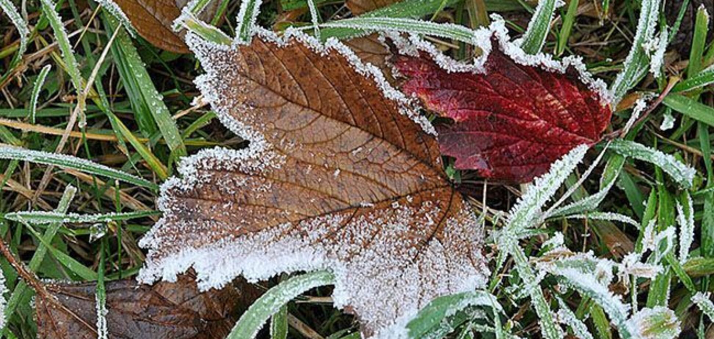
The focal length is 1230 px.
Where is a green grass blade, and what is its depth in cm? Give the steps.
Location: (406, 26)
Endpoints: (320, 25), (472, 32)
Size in pixels = √((472 - 320)² + (32 - 25)²) = 152 px
True size ≈ 3.5 cm
Depth = focal length · true size / size in pixels = 1230 · 3.5 / 152 = 28.3 cm
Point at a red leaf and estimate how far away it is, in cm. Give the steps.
Location: (506, 114)
Endpoints: (403, 91), (600, 131)
Size in pixels = √((600 - 403)² + (131 - 91)²) = 201 px
True size ≈ 4.5 cm
Depth = focal length · true size / size in pixels = 1230 · 4.5 / 201 = 27.5 cm
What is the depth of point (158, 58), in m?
0.298
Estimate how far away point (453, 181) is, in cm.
28.3
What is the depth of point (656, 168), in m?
0.288
